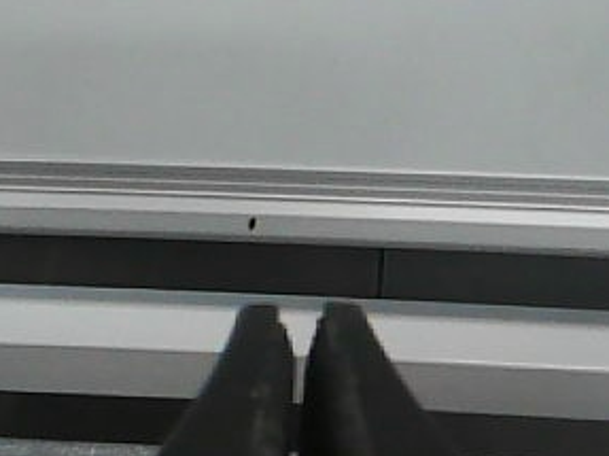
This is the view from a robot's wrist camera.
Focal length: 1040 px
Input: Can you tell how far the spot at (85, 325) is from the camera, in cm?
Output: Around 28.8 cm
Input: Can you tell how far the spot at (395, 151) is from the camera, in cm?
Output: Around 24.0 cm
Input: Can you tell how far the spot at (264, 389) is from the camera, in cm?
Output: Around 9.4 cm
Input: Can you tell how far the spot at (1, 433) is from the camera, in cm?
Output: Around 32.8 cm
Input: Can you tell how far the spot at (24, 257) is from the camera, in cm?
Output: Around 28.2 cm
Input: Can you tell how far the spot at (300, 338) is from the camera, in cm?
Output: Around 10.4 cm
